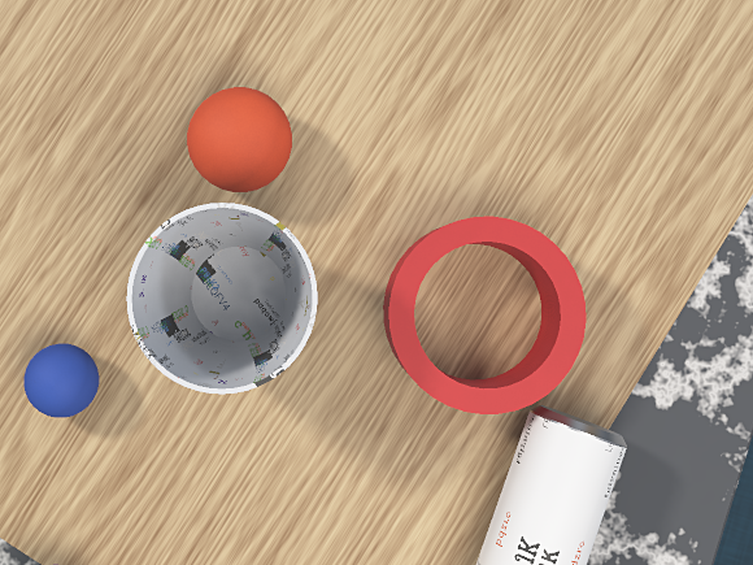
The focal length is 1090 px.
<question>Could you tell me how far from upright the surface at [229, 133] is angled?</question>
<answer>83°</answer>
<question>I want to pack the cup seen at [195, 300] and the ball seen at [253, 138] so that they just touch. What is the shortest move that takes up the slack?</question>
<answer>2 cm</answer>
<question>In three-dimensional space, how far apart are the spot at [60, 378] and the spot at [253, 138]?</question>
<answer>16 cm</answer>
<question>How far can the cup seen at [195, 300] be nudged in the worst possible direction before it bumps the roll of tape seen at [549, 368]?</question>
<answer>4 cm</answer>
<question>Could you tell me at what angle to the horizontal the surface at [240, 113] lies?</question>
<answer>23°</answer>
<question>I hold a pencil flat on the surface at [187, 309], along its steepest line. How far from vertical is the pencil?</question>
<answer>15°</answer>
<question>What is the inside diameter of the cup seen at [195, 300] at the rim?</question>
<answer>8 cm</answer>
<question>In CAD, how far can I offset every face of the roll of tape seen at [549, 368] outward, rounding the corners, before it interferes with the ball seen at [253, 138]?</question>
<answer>8 cm</answer>
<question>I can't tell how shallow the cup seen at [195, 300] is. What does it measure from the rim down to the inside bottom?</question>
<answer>11 cm</answer>
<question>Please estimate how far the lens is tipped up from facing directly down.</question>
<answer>3°</answer>
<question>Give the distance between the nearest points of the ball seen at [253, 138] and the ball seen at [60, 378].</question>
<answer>11 cm</answer>
